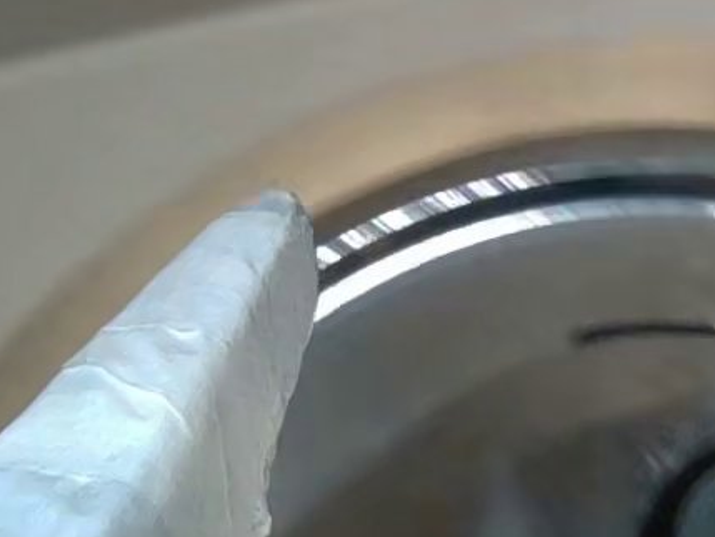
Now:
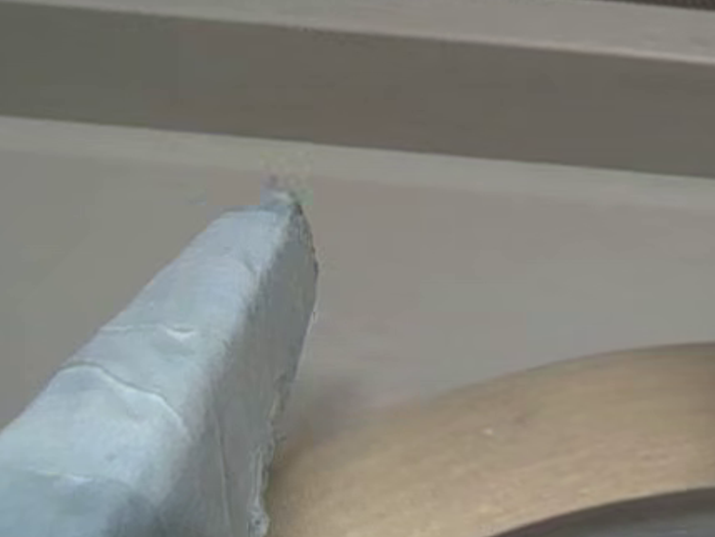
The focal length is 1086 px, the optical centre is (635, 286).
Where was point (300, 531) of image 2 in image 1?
[69, 299]
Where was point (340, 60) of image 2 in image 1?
out of view
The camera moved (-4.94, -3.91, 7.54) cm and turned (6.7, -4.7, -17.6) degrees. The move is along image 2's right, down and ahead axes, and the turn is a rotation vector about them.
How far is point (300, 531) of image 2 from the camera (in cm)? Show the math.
Same point in image 1: (69, 299)
Lens distortion: small
Corrected for the turn = (69, 299) rotated by (-6.7, 4.7, 17.6) degrees = (180, 269)
Disparity in y = 269 - 531 = -262 px
Pixels from centre = 269 - 286 = -17 px
Depth = (focal length · move down - pixels from centre · move ahead) / disparity = (1086 · (-3.91) - (-17) · 7.54) / (-262) = (-4246.26 - (-128.18)) / (-262) = -4118.08 / (-262) = 15.7 cm
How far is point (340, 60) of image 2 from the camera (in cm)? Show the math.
Same point in image 1: out of view, so can't triangulate
Estimated depth ≈ 20.8 cm
